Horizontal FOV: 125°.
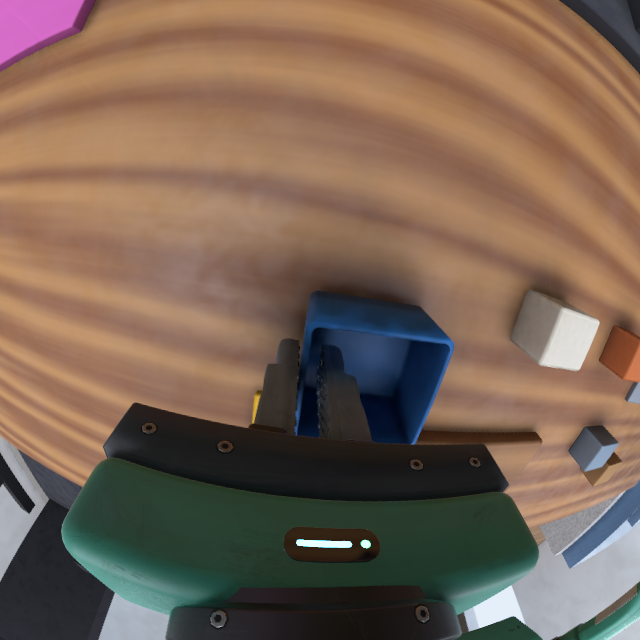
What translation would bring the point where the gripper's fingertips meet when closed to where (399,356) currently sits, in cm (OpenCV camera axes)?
(5.8, 0.3, 1.9)

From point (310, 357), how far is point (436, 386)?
0.261 feet

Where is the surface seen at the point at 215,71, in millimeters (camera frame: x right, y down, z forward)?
(-60, -143, 118)

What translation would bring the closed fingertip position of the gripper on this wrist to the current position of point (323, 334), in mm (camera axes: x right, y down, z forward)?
(9, -12, 13)

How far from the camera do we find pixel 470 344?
7.19 inches

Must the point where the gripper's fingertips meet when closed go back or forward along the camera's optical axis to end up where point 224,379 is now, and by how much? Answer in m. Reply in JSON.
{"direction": "forward", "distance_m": 0.028}

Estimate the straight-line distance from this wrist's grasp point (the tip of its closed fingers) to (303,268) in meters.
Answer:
0.05

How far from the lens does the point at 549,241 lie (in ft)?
0.51

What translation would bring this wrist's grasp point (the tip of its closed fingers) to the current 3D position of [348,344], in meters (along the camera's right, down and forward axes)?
(0.024, -0.006, 0.015)

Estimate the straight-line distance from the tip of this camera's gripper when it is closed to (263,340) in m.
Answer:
0.03

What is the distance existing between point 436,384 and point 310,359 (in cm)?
8.0

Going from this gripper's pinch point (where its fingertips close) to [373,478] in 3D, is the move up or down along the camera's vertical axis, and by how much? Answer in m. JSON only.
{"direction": "down", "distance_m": 0.018}

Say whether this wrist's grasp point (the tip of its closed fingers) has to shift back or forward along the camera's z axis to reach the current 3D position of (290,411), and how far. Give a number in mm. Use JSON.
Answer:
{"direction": "back", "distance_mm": 61}

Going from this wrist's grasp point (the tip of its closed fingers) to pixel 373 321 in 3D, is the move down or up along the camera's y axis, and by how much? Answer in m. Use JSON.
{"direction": "up", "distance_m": 0.020}

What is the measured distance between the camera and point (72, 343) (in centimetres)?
18.2

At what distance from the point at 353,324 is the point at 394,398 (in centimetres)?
9.2

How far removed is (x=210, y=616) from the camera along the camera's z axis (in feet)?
0.09

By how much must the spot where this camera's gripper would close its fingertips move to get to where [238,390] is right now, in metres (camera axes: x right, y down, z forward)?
(-0.050, 0.028, 0.031)

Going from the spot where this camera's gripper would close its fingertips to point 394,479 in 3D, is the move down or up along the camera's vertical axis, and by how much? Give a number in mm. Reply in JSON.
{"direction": "down", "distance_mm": 19}

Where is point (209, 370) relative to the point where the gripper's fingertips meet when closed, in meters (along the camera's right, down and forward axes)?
(-0.069, 0.014, 0.026)
